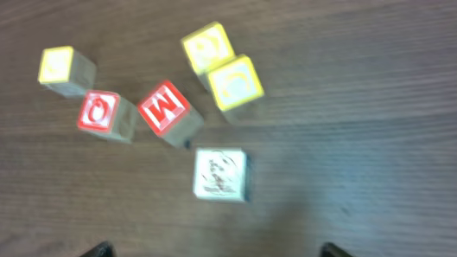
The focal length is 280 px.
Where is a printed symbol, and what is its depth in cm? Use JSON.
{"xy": [219, 174], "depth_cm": 17.0}
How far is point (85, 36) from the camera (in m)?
0.264
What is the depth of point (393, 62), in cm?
18.5
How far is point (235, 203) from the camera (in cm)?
19.4
